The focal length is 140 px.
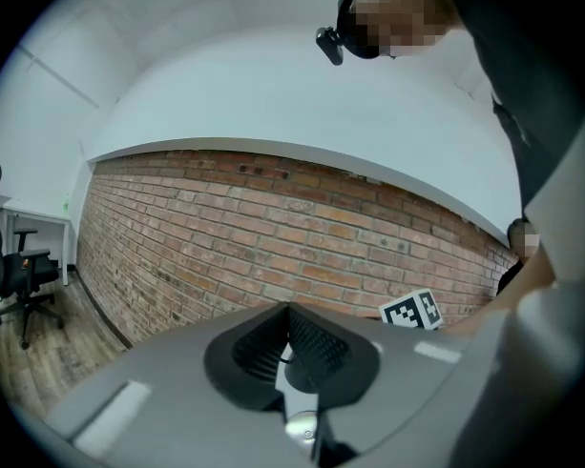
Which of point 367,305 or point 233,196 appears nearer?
point 367,305

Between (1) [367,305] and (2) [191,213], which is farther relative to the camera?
(2) [191,213]

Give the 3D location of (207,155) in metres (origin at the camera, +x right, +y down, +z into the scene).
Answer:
(-0.415, -0.386, 0.597)

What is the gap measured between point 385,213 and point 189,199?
858mm

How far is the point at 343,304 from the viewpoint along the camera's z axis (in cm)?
49.7

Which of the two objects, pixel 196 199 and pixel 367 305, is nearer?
pixel 367 305

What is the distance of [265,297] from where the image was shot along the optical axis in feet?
1.690

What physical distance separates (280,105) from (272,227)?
1.571 ft

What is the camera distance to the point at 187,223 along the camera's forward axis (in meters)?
0.567

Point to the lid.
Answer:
[304, 428]

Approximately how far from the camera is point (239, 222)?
553 mm

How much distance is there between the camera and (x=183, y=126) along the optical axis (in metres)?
0.467

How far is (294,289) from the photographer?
20.23 inches

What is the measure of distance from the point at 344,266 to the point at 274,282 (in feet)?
0.884

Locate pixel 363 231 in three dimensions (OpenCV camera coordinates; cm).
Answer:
(27.0, -1.1, 52.3)

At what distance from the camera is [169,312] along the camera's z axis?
1.726 feet

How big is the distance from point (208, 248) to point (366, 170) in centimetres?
68.4

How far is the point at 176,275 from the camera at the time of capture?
544 mm
